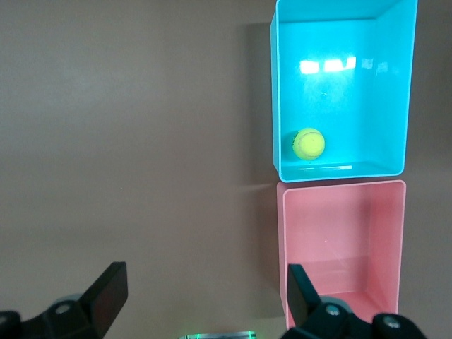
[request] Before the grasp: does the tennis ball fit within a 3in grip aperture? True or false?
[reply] true
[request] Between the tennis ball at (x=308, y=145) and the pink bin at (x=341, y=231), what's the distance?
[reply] 9.7in
